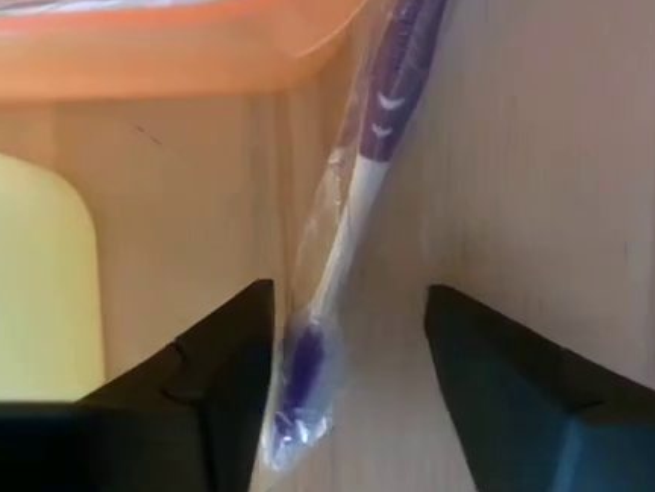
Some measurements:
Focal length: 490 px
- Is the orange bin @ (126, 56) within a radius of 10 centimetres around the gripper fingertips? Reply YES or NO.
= YES
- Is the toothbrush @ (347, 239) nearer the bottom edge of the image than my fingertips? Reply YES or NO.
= NO
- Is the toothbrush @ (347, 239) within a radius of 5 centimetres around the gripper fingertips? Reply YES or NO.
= YES
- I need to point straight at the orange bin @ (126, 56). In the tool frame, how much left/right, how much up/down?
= left by 4.7 centimetres, up by 5.4 centimetres
